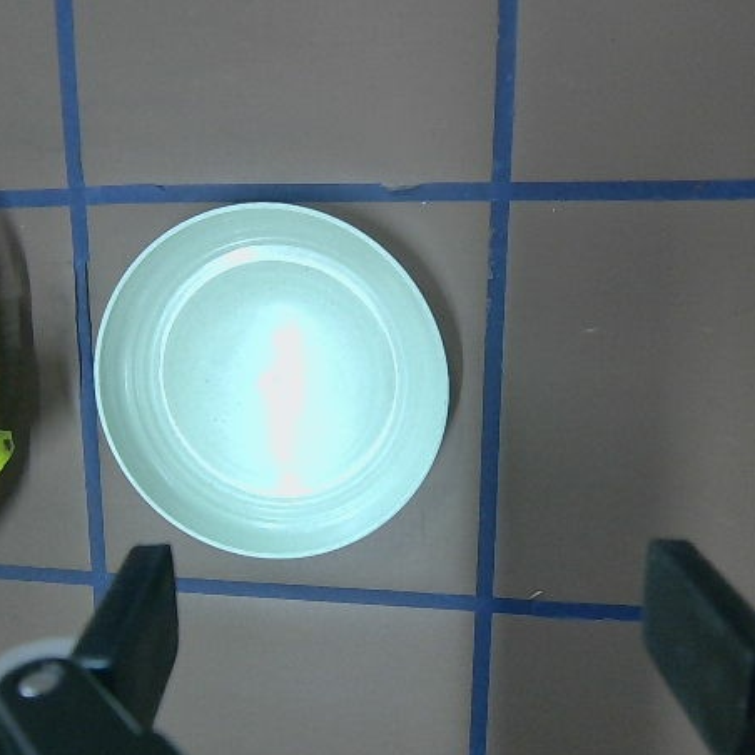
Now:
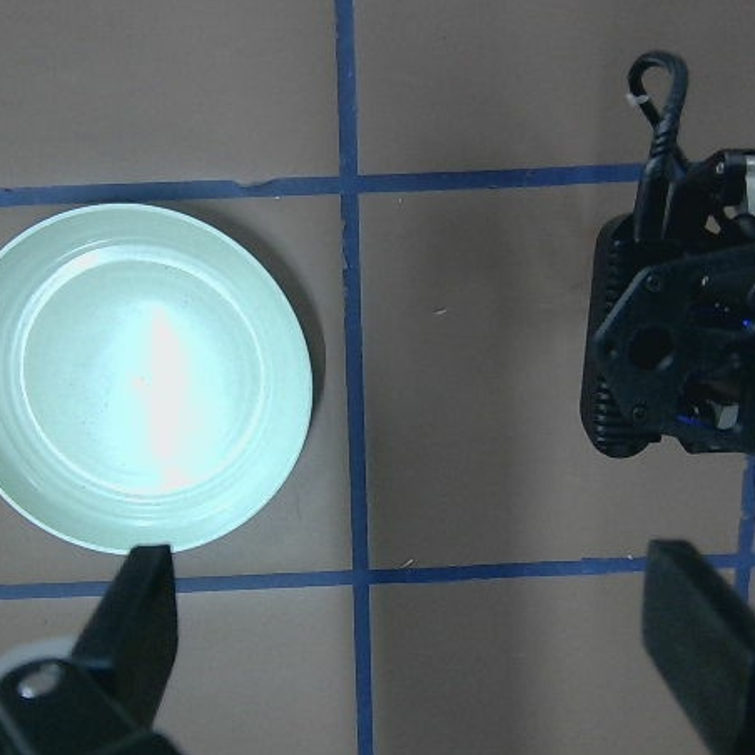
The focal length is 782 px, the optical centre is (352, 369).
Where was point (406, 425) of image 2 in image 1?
[544, 447]
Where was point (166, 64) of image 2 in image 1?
[322, 65]
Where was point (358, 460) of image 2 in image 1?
[490, 480]
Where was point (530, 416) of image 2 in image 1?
[682, 448]
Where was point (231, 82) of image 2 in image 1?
[386, 84]
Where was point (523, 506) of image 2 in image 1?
hidden
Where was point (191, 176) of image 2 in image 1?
[339, 178]
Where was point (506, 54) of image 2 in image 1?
[682, 57]
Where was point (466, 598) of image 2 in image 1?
[597, 639]
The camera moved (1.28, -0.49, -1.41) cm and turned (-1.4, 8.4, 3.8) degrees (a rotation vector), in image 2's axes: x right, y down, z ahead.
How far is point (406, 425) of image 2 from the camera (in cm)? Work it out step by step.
Same point in image 1: (544, 447)
Lens distortion: small
With the camera's turn undone = (544, 447) rotated by (1.4, -8.4, -3.8) degrees = (430, 417)
Parallax in x = 430 - 406 = 24 px
Pixels from centre = 430 - 352 = 78 px
Depth = (focal length × move right - pixels from centre × move ahead) / parallax = (782 × 1.28 - 78 × (-1.41)) / 24 = (1000.96 - (-109.98)) / 24 = 1110.94 / 24 = 46.3 cm
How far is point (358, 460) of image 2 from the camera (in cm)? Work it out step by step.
Same point in image 1: (490, 480)
Lens distortion: small
With the camera's turn undone = (490, 480) rotated by (1.4, -8.4, -3.8) degrees = (380, 454)
Parallax in x = 380 - 358 = 22 px
Pixels from centre = 380 - 352 = 28 px
Depth = (focal length × move right - pixels from centre × move ahead) / parallax = (782 × 1.28 - 28 × (-1.41)) / 22 = (1000.96 - (-39.48)) / 22 = 1040.44 / 22 = 47.3 cm
